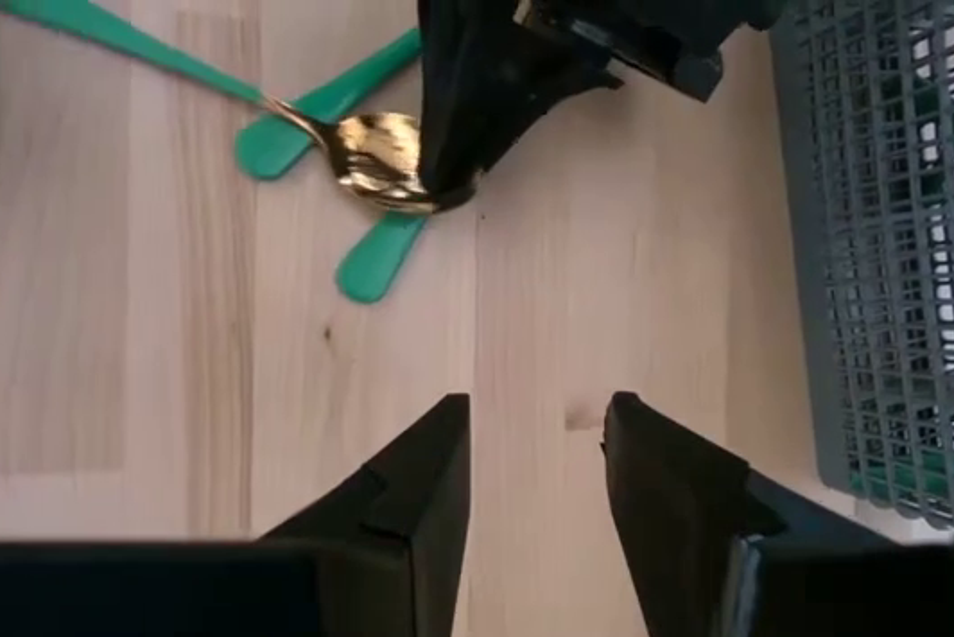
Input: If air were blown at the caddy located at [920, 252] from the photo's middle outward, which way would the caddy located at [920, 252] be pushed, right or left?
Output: right
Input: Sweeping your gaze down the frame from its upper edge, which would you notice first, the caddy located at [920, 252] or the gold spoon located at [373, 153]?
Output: the gold spoon
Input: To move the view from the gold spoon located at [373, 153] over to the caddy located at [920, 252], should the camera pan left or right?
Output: right
